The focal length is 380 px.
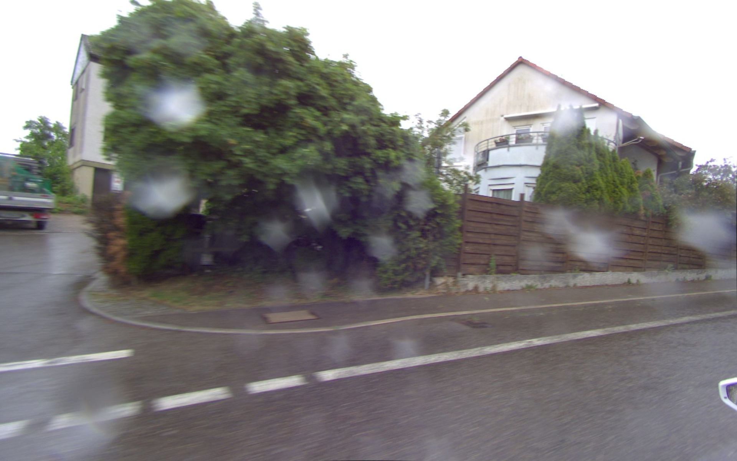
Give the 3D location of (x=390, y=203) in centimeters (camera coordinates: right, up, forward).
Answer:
(39, 57, 757)

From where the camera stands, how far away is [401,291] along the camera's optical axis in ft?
26.0

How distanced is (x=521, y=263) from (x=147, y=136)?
8429 mm

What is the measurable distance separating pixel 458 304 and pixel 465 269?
3.16 ft

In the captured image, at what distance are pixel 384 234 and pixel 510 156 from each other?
799 cm

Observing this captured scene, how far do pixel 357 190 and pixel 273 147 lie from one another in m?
1.57

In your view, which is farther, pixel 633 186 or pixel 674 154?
pixel 674 154

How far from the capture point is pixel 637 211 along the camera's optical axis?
11830mm

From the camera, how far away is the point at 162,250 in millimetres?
6920

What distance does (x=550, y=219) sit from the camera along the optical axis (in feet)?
33.3

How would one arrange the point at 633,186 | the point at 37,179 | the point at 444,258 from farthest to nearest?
the point at 37,179 > the point at 633,186 > the point at 444,258

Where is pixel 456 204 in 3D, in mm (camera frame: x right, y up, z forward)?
(1803, 577, 8017)

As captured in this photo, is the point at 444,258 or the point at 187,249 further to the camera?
the point at 444,258

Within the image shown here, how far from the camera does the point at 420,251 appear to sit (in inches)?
308

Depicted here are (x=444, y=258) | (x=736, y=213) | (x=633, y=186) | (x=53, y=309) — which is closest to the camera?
(x=53, y=309)

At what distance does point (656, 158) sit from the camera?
1735 centimetres

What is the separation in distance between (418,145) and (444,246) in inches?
85.2

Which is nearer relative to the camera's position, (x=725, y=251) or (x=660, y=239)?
(x=660, y=239)

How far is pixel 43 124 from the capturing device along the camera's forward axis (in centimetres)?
3955

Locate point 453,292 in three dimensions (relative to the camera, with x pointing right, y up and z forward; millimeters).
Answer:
(1784, -1225, 8190)

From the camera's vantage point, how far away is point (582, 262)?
1079 centimetres

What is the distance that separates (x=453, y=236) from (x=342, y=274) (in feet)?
8.46

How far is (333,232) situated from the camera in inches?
323
